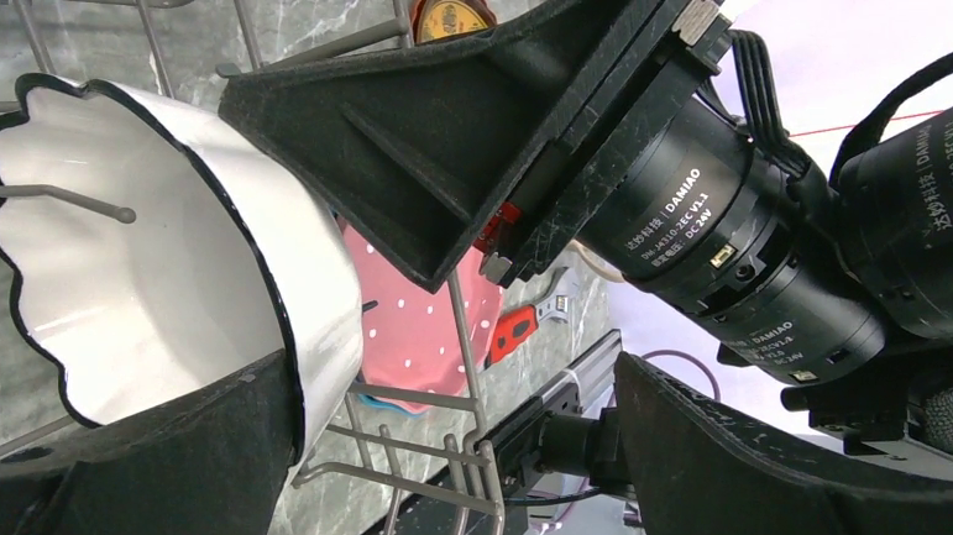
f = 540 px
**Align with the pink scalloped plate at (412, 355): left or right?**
Left.

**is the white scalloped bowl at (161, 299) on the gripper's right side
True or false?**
False.

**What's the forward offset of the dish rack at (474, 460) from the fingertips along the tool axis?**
1.3 centimetres.

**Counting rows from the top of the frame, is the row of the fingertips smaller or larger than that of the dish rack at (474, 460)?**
Smaller.

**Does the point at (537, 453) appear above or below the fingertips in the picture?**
Below.

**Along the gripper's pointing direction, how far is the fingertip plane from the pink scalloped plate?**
13.6 centimetres.

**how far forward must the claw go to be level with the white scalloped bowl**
4.2 centimetres.

